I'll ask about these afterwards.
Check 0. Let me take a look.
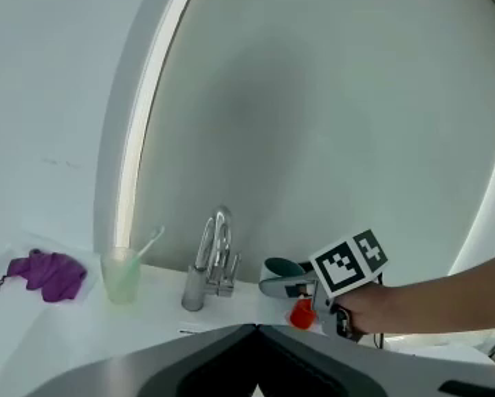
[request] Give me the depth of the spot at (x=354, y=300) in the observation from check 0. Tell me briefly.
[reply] 9.7 inches or so.
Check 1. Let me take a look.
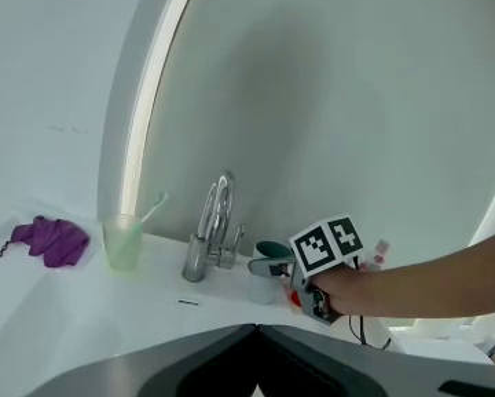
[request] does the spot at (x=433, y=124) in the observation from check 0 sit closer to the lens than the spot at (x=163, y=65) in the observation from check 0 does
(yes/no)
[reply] No
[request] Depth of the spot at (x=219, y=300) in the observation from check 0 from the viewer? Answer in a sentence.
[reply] It's roughly 18.6 inches from the lens.
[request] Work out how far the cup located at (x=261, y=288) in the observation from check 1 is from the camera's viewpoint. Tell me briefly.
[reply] Roughly 17.1 inches.
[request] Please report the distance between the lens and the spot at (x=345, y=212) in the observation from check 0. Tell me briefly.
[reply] Roughly 25.2 inches from the viewpoint.
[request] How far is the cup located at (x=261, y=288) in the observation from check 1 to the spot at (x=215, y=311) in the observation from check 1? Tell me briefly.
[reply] Looks like 4.5 inches.
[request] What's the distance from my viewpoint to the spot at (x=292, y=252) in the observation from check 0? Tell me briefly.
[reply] 26.0 inches from the camera.
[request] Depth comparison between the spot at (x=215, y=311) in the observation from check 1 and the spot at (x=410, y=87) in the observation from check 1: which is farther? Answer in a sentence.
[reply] The farther one is the spot at (x=410, y=87) in the observation from check 1.
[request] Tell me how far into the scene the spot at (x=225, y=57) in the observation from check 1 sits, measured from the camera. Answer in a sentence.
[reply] I'd estimate 19.7 inches.
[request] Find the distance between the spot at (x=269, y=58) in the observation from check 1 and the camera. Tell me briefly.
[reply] About 19.8 inches from the camera.
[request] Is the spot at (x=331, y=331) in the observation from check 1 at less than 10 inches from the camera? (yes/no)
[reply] No
